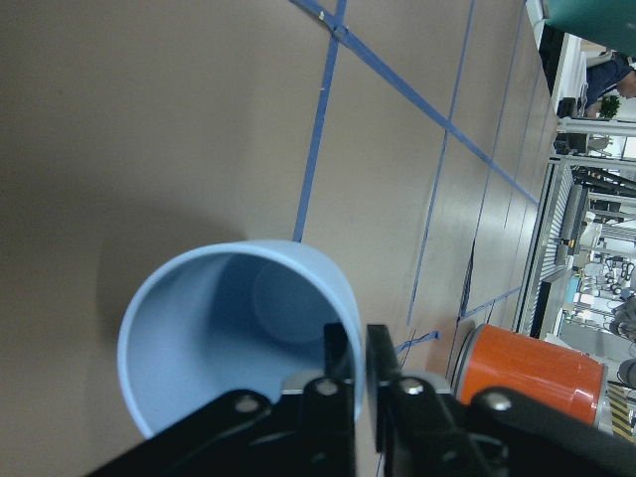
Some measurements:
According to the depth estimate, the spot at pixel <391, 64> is three hundred forty-four millimetres from the camera.
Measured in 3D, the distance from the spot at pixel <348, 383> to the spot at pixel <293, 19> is one hundred ninety-four millimetres.
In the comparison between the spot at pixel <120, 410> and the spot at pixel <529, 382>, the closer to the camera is the spot at pixel <120, 410>.
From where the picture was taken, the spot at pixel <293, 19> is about two hundred forty millimetres away.
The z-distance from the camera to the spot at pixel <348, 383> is one hundred nineteen millimetres.
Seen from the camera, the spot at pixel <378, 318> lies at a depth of four hundred twenty-four millimetres.
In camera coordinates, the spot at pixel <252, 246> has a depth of one hundred forty-five millimetres.
